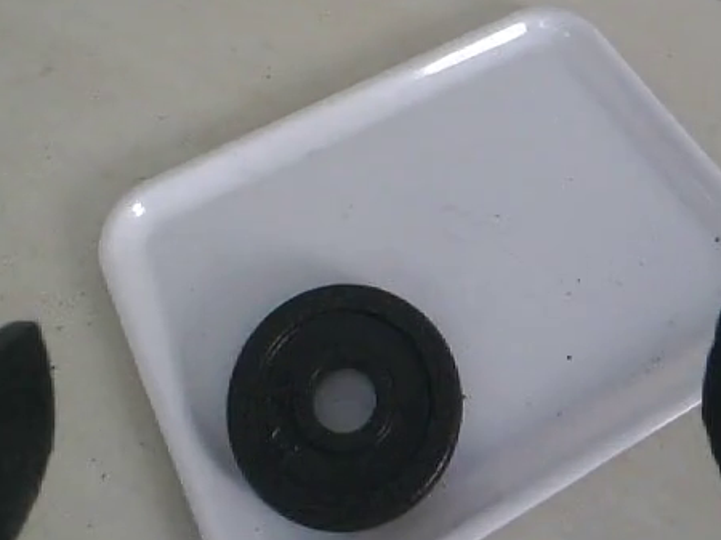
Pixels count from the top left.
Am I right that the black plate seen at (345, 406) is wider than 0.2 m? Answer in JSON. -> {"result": false}
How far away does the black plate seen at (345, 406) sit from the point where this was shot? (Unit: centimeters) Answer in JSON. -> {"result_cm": 32.6}
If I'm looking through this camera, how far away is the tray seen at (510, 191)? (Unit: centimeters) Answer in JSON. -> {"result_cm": 38.3}
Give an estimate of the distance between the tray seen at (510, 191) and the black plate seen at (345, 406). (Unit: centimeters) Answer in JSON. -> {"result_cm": 12.9}
